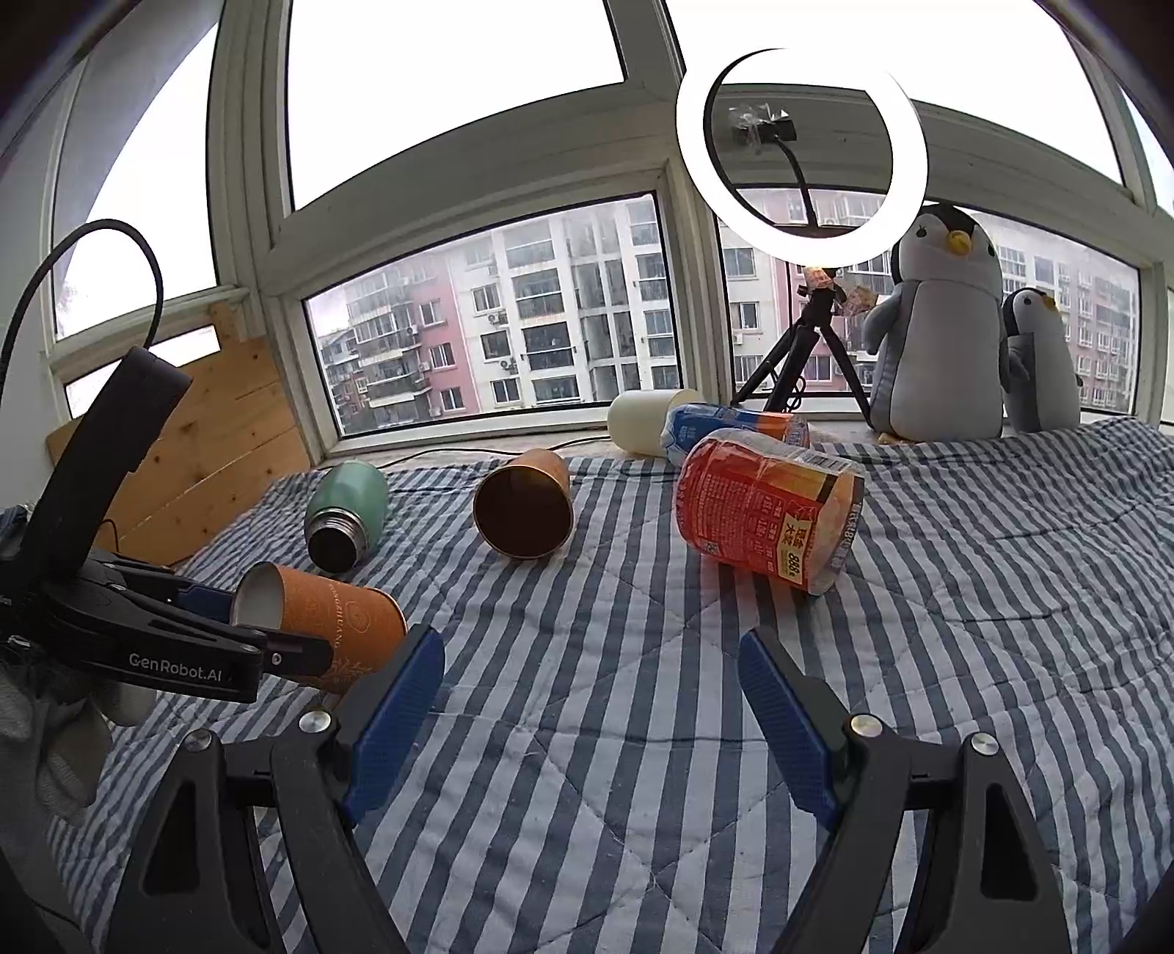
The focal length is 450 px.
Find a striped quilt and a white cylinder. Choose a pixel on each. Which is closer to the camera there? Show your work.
Striped quilt: at (593, 793), depth: about 16.6 cm
White cylinder: at (637, 415), depth: about 47.2 cm
Depths: 16.6 < 47.2
Answer: striped quilt
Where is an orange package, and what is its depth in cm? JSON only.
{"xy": [772, 508], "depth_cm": 22.7}
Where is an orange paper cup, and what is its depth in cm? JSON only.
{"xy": [360, 621], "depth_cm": 21.1}
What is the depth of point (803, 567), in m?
0.217
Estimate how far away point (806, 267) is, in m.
0.367
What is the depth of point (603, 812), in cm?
15.6
